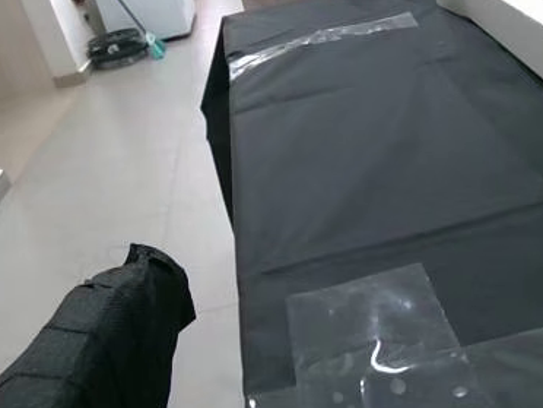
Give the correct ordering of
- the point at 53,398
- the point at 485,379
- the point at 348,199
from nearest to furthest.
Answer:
the point at 53,398 → the point at 485,379 → the point at 348,199

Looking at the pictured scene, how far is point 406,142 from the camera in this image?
1.056 feet

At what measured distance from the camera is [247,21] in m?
0.686

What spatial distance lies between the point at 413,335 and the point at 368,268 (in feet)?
0.140

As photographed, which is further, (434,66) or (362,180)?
(434,66)

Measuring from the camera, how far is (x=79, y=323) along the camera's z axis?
7.9 cm

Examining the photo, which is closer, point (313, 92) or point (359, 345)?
point (359, 345)

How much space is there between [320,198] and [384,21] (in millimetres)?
321

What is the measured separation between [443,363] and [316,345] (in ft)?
0.144

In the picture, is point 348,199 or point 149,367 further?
point 348,199

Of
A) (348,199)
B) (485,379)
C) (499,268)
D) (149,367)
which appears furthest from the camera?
(348,199)

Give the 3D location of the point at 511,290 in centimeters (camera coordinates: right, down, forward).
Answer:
(8.5, 3.1, 20.3)

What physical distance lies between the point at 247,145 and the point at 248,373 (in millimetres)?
191

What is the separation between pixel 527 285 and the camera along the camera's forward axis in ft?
0.666

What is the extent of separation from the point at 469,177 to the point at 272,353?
132 mm

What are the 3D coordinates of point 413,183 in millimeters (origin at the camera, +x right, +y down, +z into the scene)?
(69, -10, 283)

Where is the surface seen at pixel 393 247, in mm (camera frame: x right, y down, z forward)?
(51, 18, 242)

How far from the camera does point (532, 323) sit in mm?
187

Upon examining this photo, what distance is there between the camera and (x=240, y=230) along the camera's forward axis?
0.285m

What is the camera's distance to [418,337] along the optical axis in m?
0.196

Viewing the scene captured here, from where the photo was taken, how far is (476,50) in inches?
16.78

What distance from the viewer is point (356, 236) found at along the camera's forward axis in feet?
0.840

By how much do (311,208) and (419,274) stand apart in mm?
75
